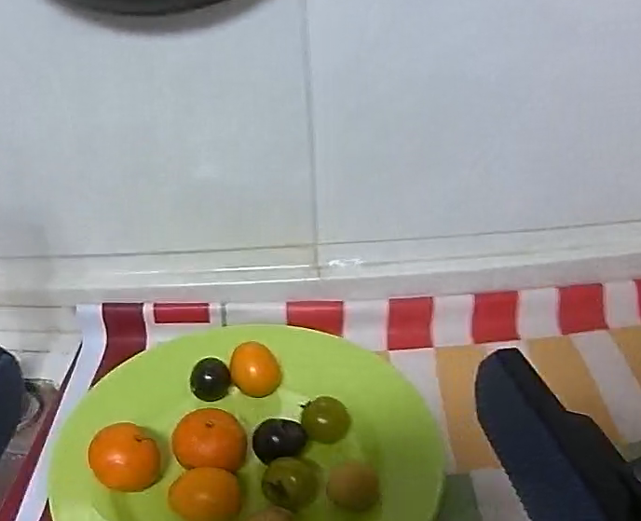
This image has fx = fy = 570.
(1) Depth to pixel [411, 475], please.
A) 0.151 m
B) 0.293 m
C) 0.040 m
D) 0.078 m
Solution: B)
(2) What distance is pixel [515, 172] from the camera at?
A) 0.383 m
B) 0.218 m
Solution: A)
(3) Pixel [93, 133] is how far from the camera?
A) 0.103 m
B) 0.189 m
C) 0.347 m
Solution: C)
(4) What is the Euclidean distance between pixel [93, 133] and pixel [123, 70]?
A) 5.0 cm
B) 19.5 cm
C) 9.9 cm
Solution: A)
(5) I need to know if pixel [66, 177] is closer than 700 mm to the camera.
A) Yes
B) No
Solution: A)
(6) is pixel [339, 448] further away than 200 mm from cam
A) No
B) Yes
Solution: B)
